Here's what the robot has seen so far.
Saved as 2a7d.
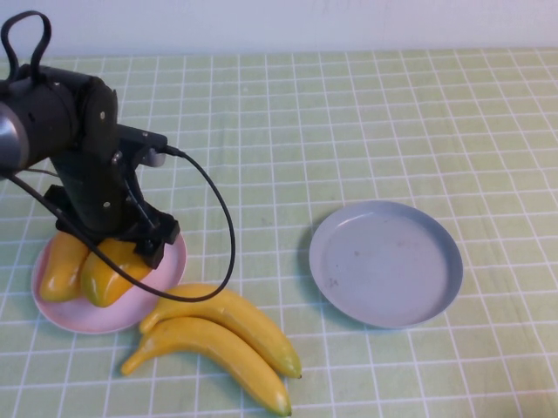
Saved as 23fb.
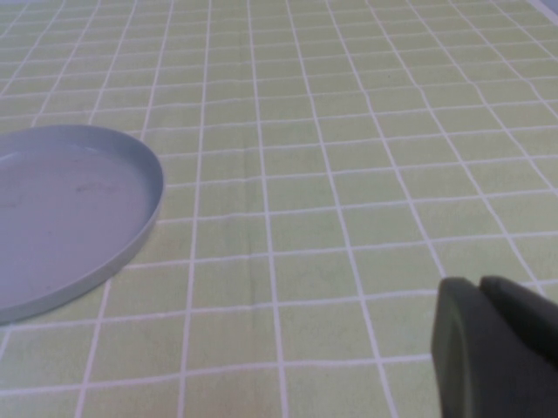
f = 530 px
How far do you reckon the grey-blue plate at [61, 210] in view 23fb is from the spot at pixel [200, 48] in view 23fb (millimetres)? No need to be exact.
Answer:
259 mm
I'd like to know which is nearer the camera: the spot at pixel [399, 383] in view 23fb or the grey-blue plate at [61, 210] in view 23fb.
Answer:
the spot at pixel [399, 383] in view 23fb
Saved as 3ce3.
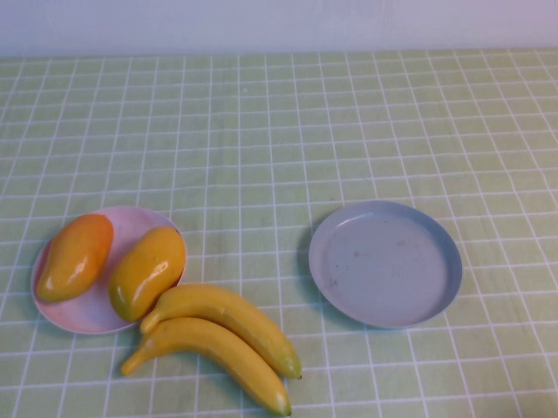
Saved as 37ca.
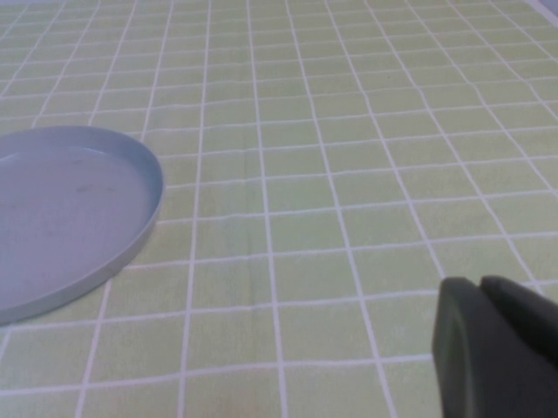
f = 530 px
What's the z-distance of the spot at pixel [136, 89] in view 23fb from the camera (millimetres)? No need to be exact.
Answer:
491 mm
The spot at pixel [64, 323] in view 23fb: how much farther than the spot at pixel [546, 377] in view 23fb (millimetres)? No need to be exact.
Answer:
224 mm
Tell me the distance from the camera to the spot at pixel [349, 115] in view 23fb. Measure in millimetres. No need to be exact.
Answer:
444 mm
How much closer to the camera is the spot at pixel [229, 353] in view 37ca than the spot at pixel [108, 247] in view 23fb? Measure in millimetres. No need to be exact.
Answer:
60 mm
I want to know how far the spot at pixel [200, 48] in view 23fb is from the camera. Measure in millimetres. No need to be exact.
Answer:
551 mm
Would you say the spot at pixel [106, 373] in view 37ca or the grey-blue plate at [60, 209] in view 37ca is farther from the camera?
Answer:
the grey-blue plate at [60, 209] in view 37ca
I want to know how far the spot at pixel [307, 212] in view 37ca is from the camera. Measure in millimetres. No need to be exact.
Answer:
359 mm
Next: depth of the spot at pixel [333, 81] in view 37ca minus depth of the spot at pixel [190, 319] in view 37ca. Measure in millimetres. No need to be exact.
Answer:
192 mm
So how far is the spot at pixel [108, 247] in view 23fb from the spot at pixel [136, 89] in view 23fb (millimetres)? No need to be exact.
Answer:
206 mm
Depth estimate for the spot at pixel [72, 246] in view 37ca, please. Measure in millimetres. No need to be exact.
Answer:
345 mm
